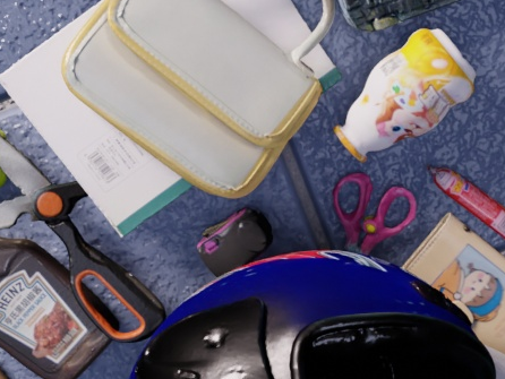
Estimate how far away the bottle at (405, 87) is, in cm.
77.2
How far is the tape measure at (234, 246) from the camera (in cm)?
80.2
